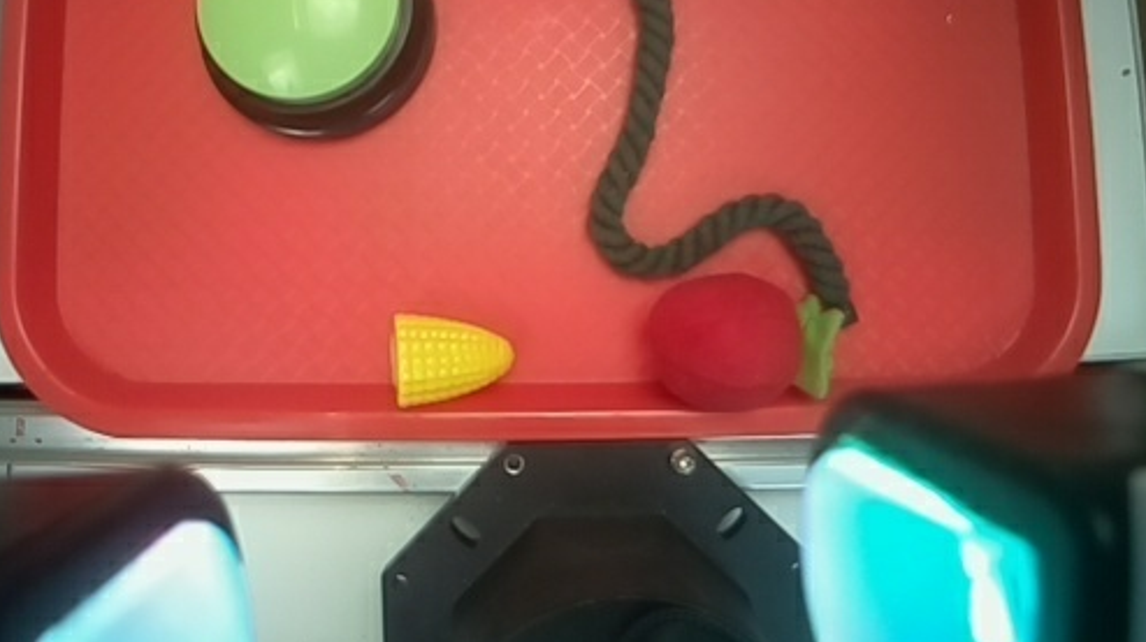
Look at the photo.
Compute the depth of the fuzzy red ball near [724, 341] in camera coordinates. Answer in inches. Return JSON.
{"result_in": 9.7}
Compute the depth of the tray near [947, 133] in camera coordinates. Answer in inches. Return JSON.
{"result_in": 11.5}
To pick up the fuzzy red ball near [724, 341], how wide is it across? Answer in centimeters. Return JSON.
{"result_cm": 5.1}
